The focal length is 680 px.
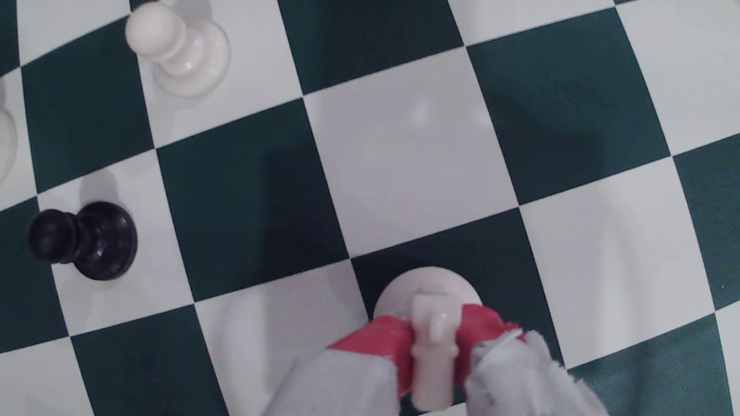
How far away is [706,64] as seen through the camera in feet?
0.436

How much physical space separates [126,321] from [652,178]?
4.73 inches

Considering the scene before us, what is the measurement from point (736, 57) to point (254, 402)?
0.437ft

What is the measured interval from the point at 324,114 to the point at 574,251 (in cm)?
5.9

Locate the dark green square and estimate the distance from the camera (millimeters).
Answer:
[492, 256], 136 millimeters

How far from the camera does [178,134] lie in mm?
145

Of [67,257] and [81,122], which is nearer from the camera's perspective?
[67,257]

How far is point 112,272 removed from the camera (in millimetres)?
139

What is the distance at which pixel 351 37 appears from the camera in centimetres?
14.2

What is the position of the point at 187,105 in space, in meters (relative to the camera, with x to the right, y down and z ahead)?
(-0.041, -0.023, 0.145)

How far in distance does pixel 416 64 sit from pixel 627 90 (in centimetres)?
4.6

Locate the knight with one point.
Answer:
(430, 349)

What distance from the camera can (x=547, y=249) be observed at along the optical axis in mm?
135

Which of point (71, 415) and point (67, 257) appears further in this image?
point (71, 415)

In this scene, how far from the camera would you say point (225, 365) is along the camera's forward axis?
5.54 inches

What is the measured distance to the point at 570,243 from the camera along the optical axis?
0.440ft

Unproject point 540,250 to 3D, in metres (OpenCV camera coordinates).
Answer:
(0.034, 0.009, 0.135)

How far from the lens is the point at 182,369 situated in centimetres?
14.2

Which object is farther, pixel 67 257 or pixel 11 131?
pixel 11 131
